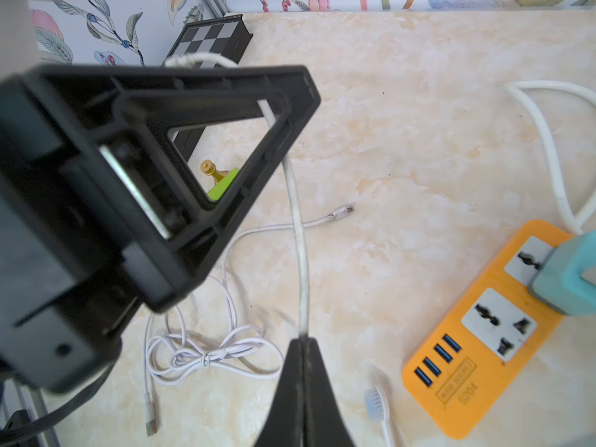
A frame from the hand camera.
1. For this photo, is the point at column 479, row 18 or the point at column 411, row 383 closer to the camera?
the point at column 411, row 383
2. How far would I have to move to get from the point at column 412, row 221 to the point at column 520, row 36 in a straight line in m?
0.241m
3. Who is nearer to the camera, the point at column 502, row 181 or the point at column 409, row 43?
the point at column 502, row 181
